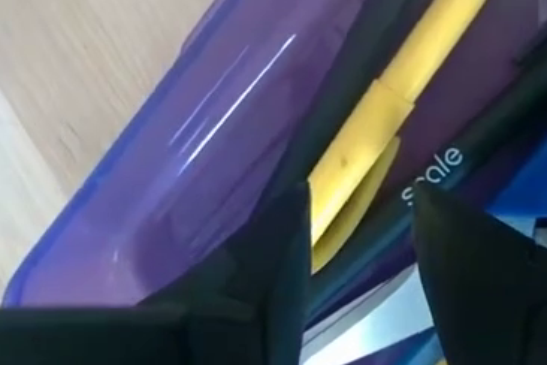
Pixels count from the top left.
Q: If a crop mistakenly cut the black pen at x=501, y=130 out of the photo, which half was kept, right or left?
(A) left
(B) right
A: A
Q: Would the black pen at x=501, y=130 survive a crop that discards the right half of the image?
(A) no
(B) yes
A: A
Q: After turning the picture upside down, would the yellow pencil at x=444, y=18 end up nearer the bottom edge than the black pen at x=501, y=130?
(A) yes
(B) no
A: A
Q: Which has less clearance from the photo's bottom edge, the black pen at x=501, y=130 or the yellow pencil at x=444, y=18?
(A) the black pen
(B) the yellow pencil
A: A
